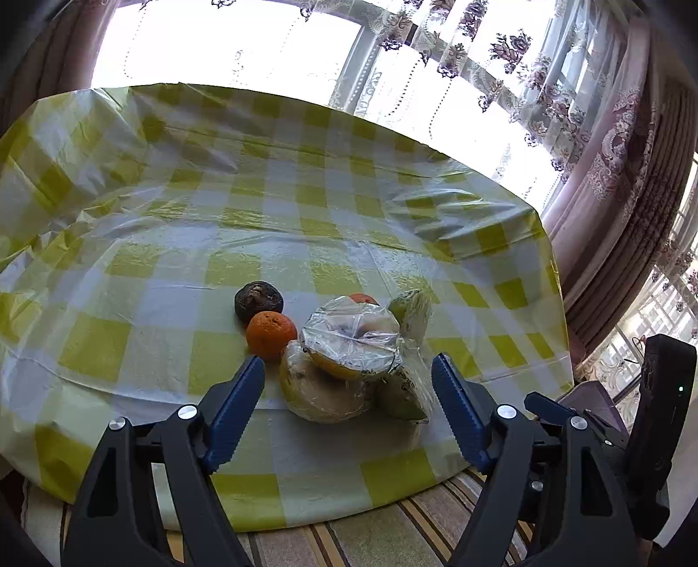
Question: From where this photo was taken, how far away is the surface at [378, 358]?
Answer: Depth: 6.2 in.

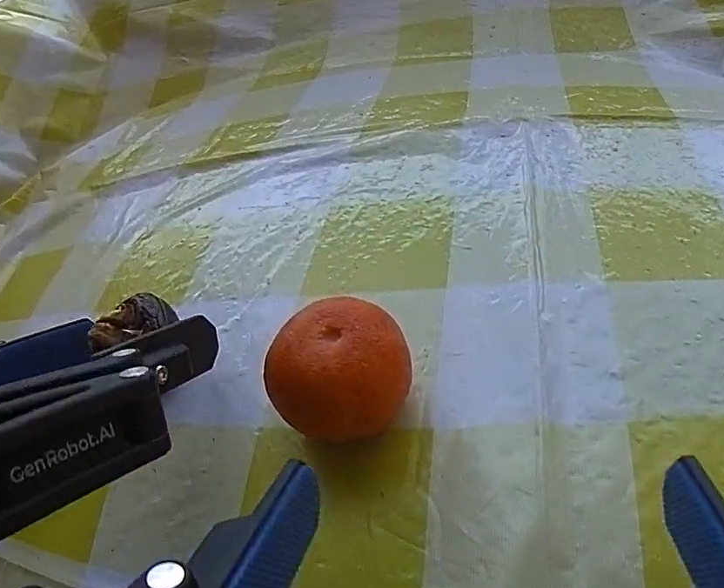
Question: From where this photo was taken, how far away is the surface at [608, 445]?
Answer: Depth: 5.2 in.

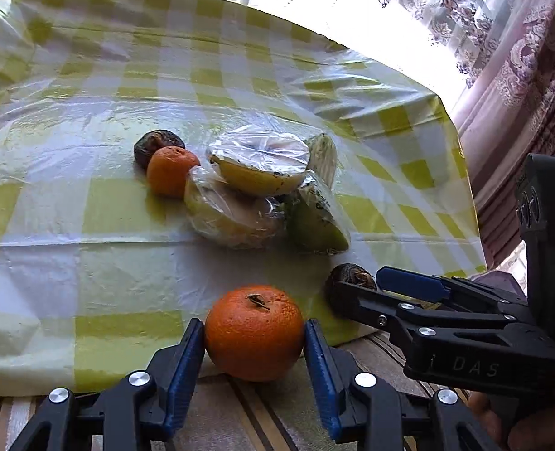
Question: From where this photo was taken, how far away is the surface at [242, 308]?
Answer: Depth: 4.4 in.

